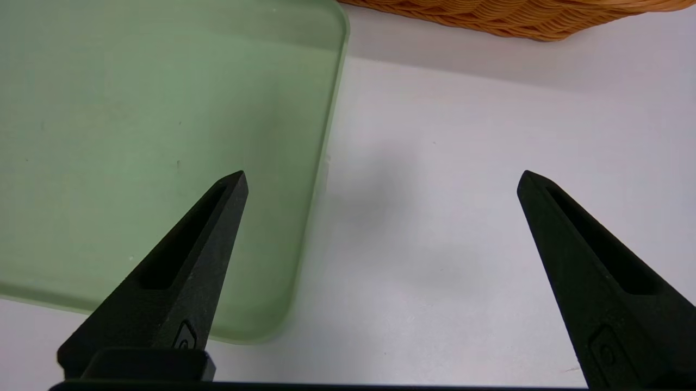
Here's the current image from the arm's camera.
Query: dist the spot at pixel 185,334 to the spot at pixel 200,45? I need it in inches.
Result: about 10.6 in
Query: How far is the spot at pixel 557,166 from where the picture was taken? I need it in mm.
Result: about 265 mm
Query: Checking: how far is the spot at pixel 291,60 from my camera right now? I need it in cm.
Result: about 27.9 cm
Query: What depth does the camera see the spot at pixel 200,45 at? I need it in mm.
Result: about 281 mm
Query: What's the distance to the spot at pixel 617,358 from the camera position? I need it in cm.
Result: about 7.1 cm
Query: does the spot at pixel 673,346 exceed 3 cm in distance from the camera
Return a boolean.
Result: true
